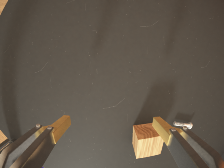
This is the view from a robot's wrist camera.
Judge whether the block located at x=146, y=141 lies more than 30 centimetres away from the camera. No.
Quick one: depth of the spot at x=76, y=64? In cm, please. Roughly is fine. 16 centimetres.
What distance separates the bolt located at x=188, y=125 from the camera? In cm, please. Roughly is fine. 16 centimetres.
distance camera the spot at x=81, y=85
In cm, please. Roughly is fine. 16 centimetres.
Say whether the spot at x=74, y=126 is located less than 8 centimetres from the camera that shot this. No.
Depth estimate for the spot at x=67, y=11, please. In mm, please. 147 millimetres.
